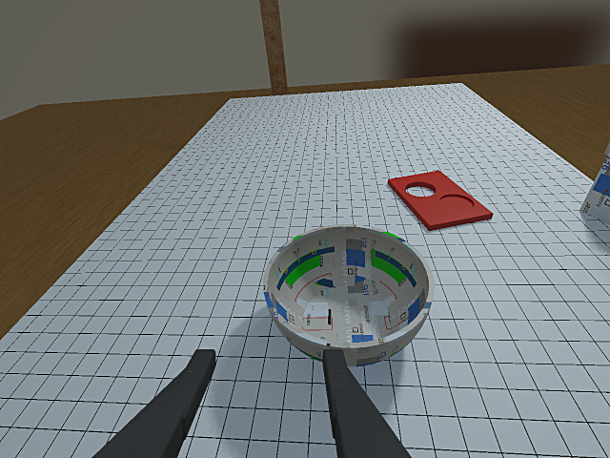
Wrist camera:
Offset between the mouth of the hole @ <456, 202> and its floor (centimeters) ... 0.3 centimeters
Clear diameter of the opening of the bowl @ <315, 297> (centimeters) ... 12.7 centimeters
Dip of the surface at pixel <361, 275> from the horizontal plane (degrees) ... 51°
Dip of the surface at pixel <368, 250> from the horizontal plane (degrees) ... 74°
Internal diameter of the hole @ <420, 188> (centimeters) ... 4.2 centimeters
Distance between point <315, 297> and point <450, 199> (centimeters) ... 24.1 centimeters
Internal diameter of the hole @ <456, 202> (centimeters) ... 4.2 centimeters
